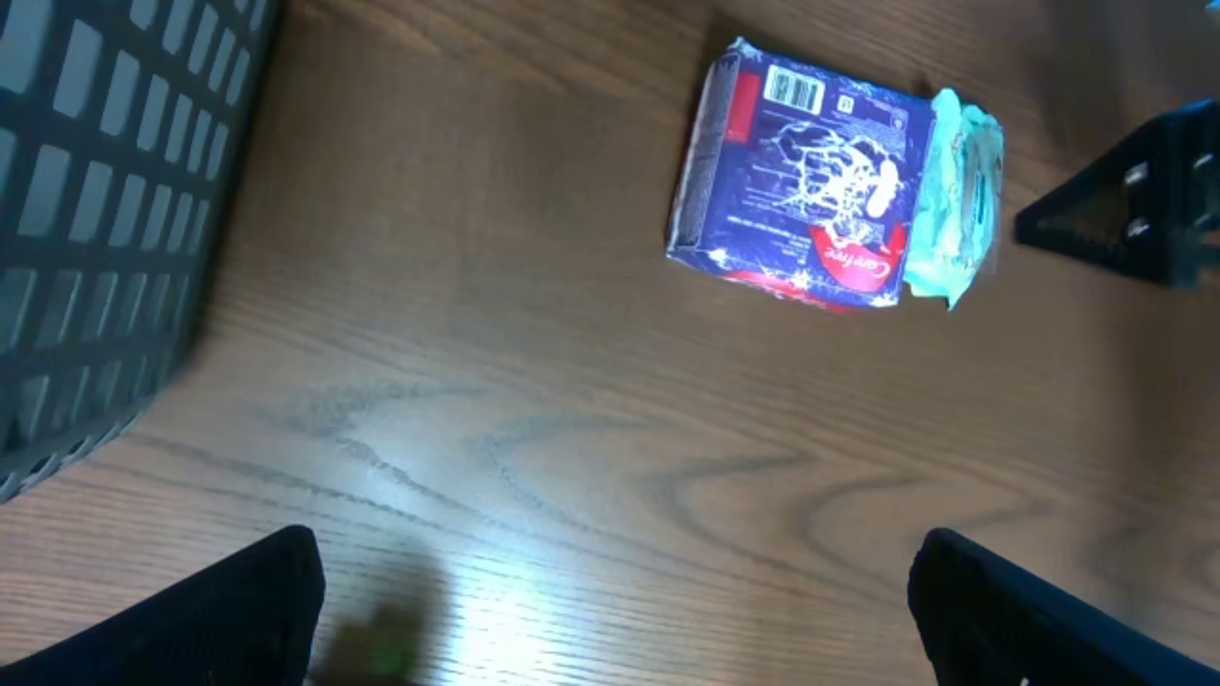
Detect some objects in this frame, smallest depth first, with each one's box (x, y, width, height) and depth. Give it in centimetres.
- gray plastic basket: [0, 0, 278, 503], 20.2 cm
- purple box: [667, 38, 267, 271], 33.1 cm
- teal plastic packet: [904, 90, 101, 219], 36.5 cm

